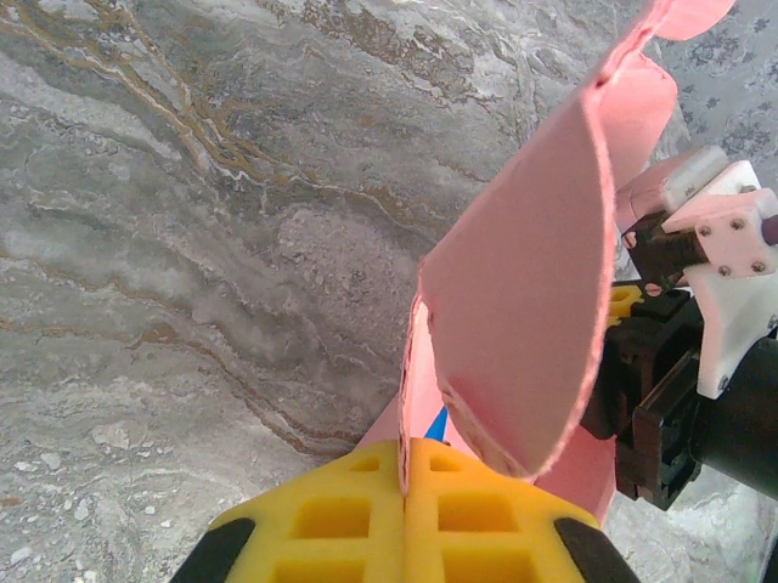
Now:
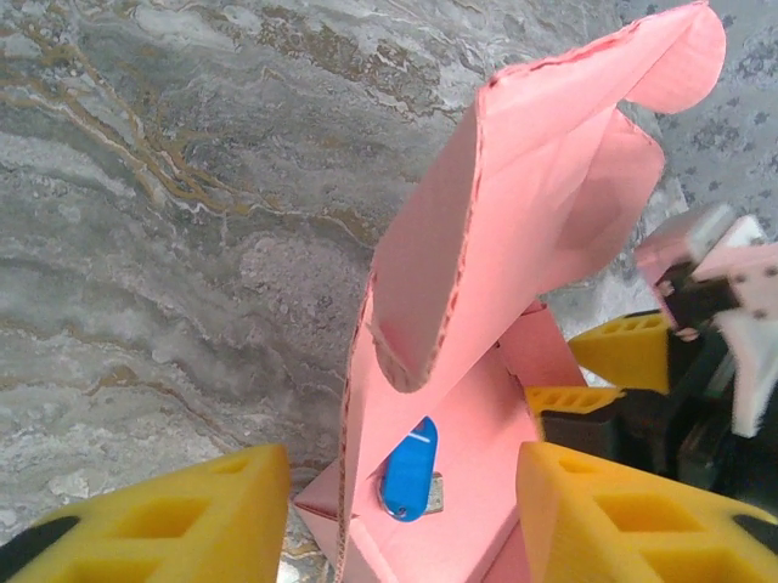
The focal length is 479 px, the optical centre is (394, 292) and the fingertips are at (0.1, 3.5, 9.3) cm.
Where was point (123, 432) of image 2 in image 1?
[163, 388]
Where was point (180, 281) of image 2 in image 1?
[221, 245]
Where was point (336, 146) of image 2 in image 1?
[372, 125]
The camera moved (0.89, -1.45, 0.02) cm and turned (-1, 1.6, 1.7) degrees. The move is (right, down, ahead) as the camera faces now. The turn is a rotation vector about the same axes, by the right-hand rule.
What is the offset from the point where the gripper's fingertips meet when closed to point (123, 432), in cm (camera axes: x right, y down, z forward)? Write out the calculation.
Match in image 1: (163, 388)
Lens distortion: small
Without the rotation = (163, 388) rotated by (1, -1.6, -1.7) degrees = (150, 388)
Shift in y = 388 − 432 = -44 px
Pixels from centre = 388 − 292 = 96 px
Depth = (focal length × move down − pixels from centre × move ahead) / shift = (479 × (-1.45) − 96 × 0.02) / (-44) = (-694.55 − 1.92) / (-44) = -696.47 / (-44) = 15.8 cm
Right of the camera ≈ -9.1 cm
Down from the camera ≈ 4.7 cm
From the fingertips = (right, down, depth) − fingertips = (-9.1, 4.7, 15.8) − (0.1, 3.5, 9.3) = (-9.2, 1.2, 6.5) cm
Between the fingers? no
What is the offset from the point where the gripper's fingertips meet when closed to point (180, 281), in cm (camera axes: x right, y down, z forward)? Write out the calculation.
Match in image 1: (221, 245)
Lens distortion: small
Without the rotation = (221, 245) rotated by (1, -1.6, -1.7) degrees = (204, 241)
Shift in y = 241 − 281 = -40 px
Pixels from centre = 241 − 292 = -51 px
Depth = (focal length × move down − pixels from centre × move ahead) / shift = (479 × (-1.45) − (-51) × 0.02) / (-40) = (-694.55 − (-1.02)) / (-40) = -693.53 / (-40) = 17.3 cm
Right of the camera = (x − centre x) × depth / focal length = (180 − 394) × 17.3 / 479 = -7.7 cm
Down from the camera = (y − centre y) × depth / focal length = (281 − 292) × 17.3 / 479 = -0.4 cm
From the fingertips = (right, down, depth) − fingertips = (-7.7, -0.4, 17.3) − (0.1, 3.5, 9.3) = (-7.8, -3.9, 8.0) cm
Between the fingers? no
